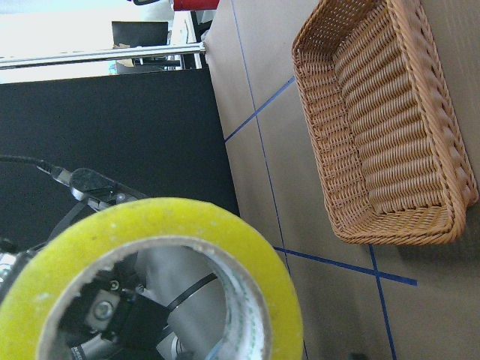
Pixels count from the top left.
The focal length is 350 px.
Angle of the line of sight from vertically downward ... 74 deg
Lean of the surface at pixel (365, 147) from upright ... 88 deg
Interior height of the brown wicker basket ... 5.7cm
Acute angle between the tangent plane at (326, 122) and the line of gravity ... 25 deg
